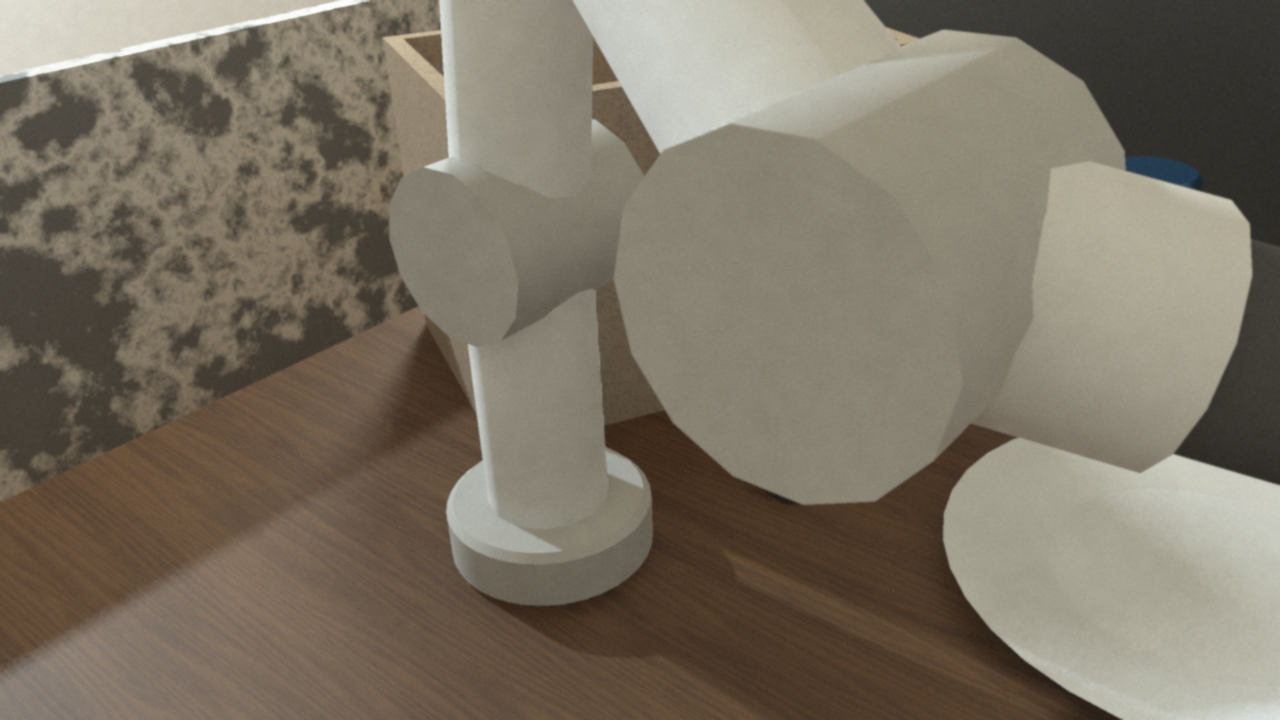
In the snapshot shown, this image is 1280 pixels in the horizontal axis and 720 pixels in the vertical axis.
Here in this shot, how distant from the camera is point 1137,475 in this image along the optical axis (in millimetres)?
635

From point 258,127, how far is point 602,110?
0.414 meters

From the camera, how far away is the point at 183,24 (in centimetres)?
397.9

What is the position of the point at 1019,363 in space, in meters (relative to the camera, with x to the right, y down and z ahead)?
(0.079, 0.001, 0.228)

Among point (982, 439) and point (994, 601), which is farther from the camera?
point (982, 439)

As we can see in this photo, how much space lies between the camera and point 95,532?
0.637 meters

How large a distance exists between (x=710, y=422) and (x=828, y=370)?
0.124 feet

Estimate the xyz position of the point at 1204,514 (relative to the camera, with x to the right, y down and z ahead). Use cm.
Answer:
(31.2, 8.6, 60.6)

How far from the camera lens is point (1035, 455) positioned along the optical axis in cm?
64.6

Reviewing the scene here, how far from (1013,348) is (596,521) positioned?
14.63 inches

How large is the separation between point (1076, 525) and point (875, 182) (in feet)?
1.531

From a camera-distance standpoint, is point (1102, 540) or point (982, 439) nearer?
point (1102, 540)

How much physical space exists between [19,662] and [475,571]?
22.9cm

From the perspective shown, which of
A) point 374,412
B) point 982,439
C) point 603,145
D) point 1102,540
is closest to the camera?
point 603,145

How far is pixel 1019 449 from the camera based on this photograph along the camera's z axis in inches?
25.57

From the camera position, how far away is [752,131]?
0.210m

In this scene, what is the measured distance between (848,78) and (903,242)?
0.056m

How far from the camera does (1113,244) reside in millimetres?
224

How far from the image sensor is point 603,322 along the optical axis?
0.681 m

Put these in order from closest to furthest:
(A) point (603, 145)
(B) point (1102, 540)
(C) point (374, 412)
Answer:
(A) point (603, 145) → (B) point (1102, 540) → (C) point (374, 412)

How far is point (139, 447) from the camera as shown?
715 mm

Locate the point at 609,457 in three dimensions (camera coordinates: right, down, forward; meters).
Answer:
(-0.017, 0.055, 0.622)
